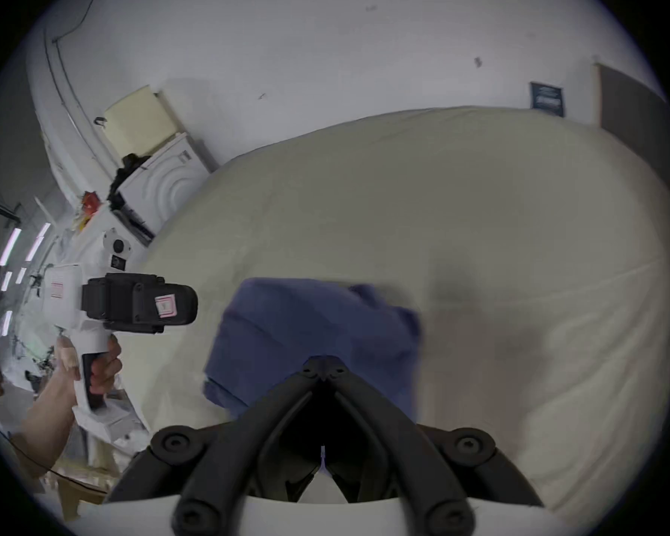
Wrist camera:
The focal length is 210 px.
What is the distance between the camera and point (x=494, y=186)?
=> Roughly 25.1 centimetres from the viewpoint.
What's the extra depth of point (x=293, y=157) beyond point (x=398, y=291)?
=> By about 41.7 centimetres.
Let me know the depth of point (x=240, y=256).
=> I'd estimate 35.8 centimetres.
Compute the depth of point (x=465, y=327) in camera coordinates.
=> Approximately 16.5 centimetres.
Can you measure point (x=465, y=327) to point (x=293, y=157)?
=> My estimate is 67.4 centimetres.
which is deeper point (x=336, y=280) or point (x=217, y=152)
=> Point (x=217, y=152) is farther.
